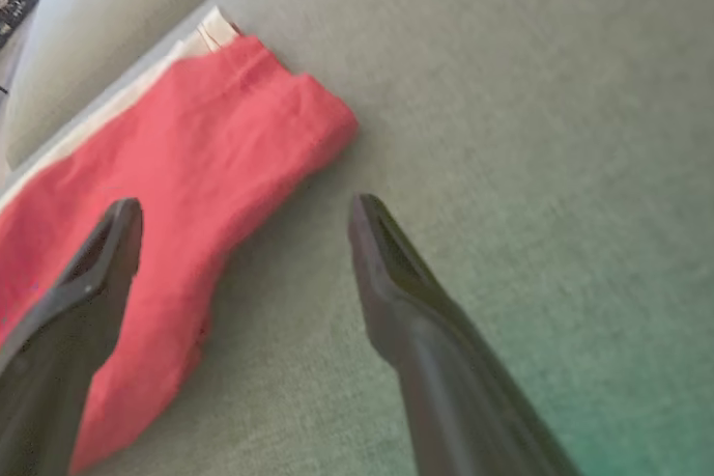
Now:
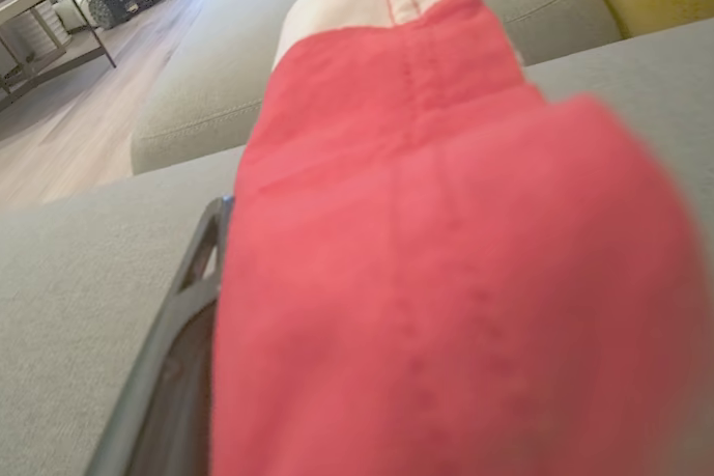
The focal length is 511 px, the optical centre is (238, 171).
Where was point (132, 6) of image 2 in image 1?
[3, 28]
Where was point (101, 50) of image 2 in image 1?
out of view
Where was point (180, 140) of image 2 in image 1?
[44, 134]
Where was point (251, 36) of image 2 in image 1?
[74, 11]
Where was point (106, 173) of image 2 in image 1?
hidden
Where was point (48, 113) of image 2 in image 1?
out of view
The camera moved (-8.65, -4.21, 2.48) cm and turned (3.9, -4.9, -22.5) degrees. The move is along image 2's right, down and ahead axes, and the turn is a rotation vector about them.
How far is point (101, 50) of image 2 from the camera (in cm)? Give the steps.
In image 1: out of view, so can't triangulate
Depth ≈ 234.7 cm
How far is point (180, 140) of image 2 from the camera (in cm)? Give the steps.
In image 1: (44, 134)
Lens distortion: small
With the camera's turn undone = (44, 134) rotated by (-3.9, 4.9, 22.5) degrees = (114, 108)
Shift in x = 114 - 180 = -66 px
Pixels from centre = 114 - 238 = -124 px
Depth = (focal length * move right - pixels from centre * move ahead) / shift = (511 * (-8.65) - (-124) * 2.48) / (-66) = (-4420.15 - (-307.52)) / (-66) = -4112.63 / (-66) = 62.3 cm
